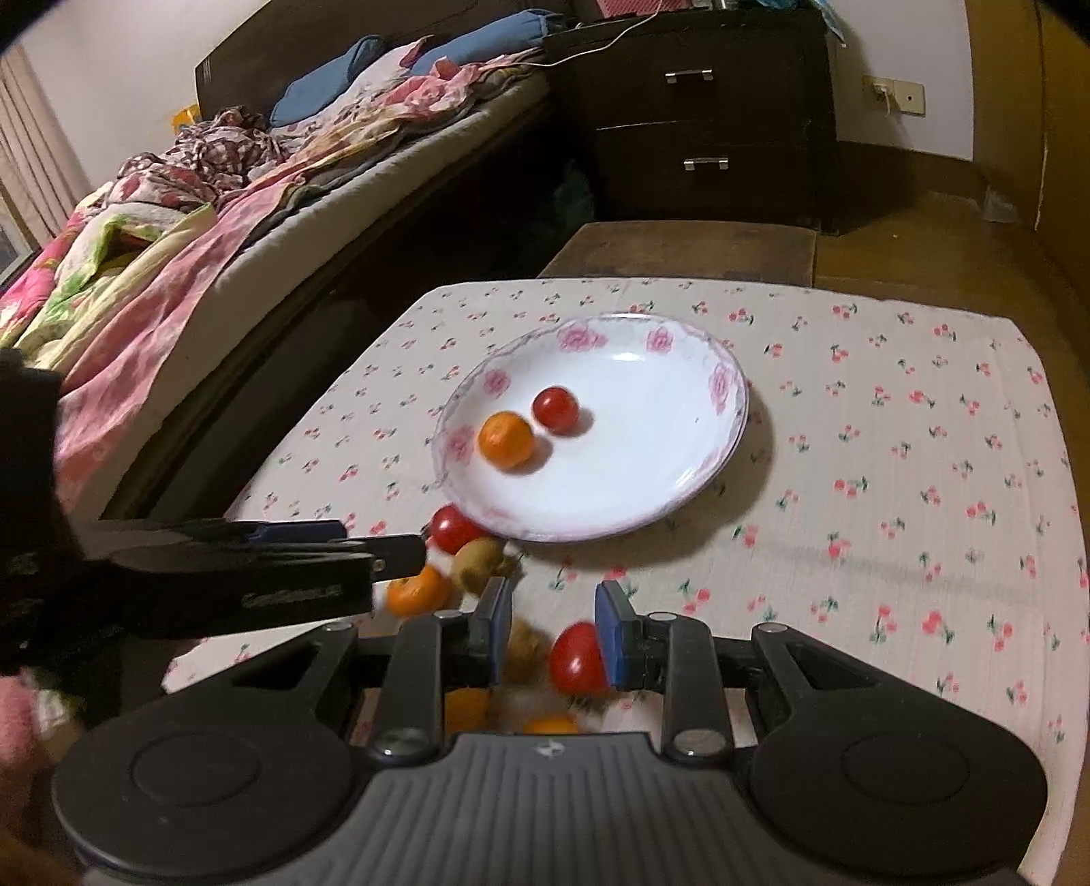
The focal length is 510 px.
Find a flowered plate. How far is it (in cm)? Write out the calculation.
Pixel: (660, 392)
Edges: (434, 463), (747, 394)
Span in the image = √((747 − 434)² + (463 − 394)²) = 321 px
Actual span ≈ 18.2 cm
Depth = focal length × actual span ÷ span in the image = 510 × 18.2 ÷ 321 = 28.9 cm
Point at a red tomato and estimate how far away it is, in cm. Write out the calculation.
Pixel: (554, 407)
Edges: (538, 394), (576, 424)
Span in the image = √((576 − 538)² + (424 − 394)²) = 48 px
Actual span ≈ 3.0 cm
Depth = focal length × actual span ÷ span in the image = 510 × 3.0 ÷ 48 = 31.9 cm
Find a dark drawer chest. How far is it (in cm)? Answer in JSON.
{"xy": [706, 115], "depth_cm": 78.4}
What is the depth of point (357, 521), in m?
0.326
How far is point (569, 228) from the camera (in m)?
0.982
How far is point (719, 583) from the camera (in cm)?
23.2
